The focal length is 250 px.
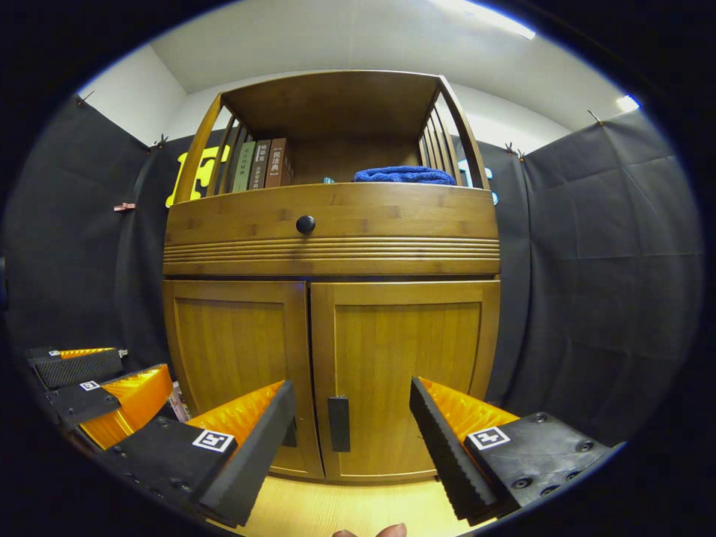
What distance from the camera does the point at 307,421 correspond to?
12.17 inches

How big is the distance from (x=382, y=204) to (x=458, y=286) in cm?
17.4

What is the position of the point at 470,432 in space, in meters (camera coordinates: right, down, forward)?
(0.049, 0.079, 0.070)

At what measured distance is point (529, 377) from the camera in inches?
33.92

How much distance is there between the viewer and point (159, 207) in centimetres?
66.2

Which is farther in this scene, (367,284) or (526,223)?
(526,223)

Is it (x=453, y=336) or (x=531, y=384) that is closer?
(x=453, y=336)

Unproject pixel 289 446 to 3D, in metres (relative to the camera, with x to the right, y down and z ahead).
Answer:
(-0.113, 0.342, 0.284)

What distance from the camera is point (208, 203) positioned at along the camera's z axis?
345mm

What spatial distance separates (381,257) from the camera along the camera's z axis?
33.2 cm

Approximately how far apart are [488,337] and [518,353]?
0.940 metres

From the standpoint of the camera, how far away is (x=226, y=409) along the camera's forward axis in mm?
90

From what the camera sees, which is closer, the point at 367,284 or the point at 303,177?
the point at 367,284

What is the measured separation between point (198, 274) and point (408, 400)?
0.411 metres

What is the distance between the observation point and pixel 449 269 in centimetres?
32.7

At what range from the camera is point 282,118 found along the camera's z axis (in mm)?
640

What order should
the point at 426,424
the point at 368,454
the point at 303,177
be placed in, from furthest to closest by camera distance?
the point at 303,177 > the point at 368,454 > the point at 426,424

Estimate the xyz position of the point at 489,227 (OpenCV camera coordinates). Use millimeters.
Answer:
(208, -75, 332)

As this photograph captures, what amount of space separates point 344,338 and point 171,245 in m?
0.361

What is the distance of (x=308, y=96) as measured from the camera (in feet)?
1.762

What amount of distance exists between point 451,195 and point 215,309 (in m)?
0.428

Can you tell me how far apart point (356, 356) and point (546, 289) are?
110.7 centimetres

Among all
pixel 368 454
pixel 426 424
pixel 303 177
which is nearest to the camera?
pixel 426 424
